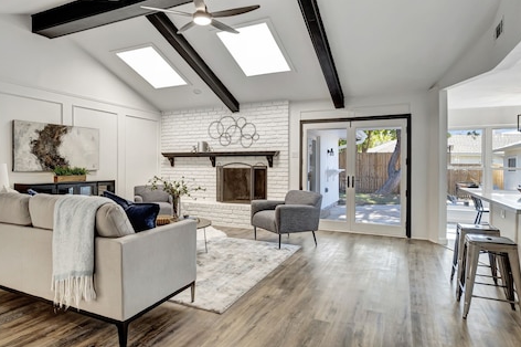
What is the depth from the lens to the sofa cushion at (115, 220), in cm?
223.6
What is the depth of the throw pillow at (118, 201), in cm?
280.3
